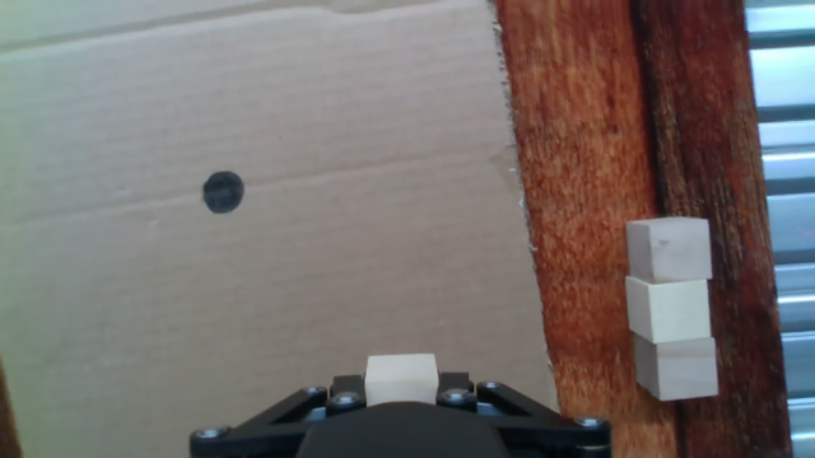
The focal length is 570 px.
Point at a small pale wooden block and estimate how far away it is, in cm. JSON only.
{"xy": [678, 374], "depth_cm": 29.2}
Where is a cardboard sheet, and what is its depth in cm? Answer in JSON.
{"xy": [185, 311], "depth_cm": 30.6}
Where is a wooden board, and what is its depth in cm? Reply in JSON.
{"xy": [734, 425], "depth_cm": 32.5}
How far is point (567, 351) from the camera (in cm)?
31.9
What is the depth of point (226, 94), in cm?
30.0
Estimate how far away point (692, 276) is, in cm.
28.9
